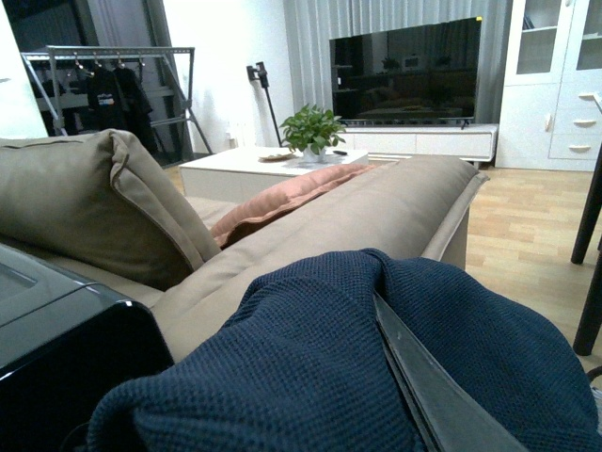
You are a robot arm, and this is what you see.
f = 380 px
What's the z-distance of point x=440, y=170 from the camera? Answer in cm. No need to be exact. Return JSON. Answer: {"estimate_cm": 88}
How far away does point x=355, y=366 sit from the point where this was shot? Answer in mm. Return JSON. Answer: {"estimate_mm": 67}
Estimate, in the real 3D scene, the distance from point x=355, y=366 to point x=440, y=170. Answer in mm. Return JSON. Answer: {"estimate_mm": 889}
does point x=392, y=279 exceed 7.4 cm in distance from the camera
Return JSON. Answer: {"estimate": true}
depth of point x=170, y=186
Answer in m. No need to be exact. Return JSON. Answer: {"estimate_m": 0.59}
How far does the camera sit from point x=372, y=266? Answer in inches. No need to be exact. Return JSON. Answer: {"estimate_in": 4}
